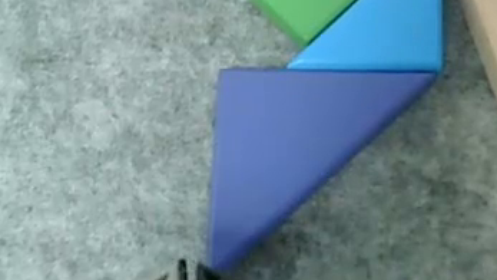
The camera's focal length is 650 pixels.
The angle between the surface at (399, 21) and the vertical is 89°.
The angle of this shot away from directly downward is 19°.
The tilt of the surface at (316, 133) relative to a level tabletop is 4°.
